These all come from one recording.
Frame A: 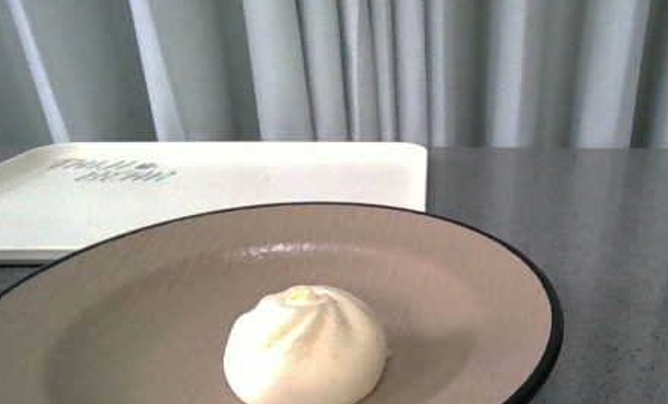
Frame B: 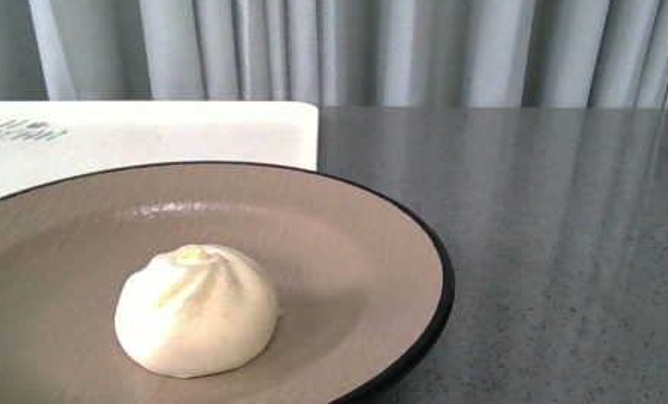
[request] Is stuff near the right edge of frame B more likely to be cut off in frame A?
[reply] Yes
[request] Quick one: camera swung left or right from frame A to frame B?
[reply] Right
